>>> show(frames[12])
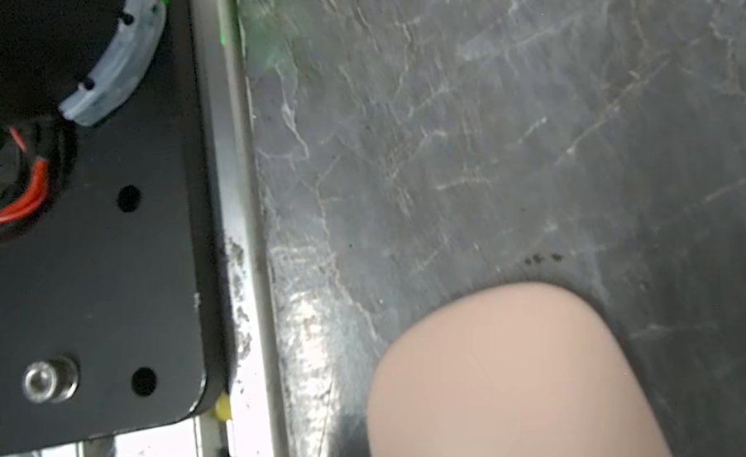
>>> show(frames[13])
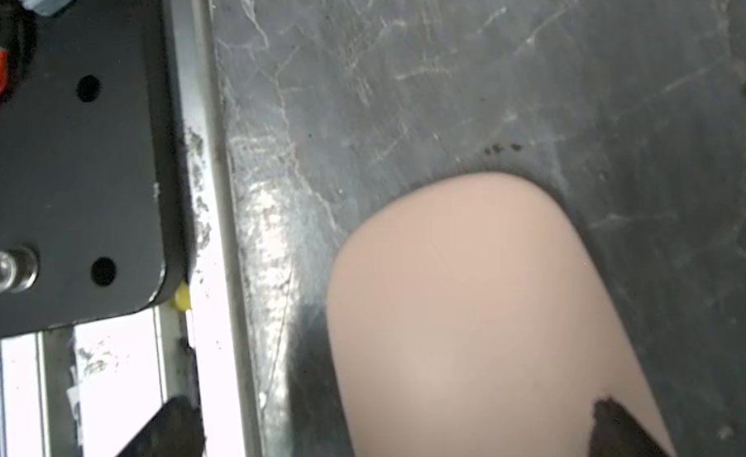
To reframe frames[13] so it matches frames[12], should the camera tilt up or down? up
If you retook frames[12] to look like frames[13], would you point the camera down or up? down
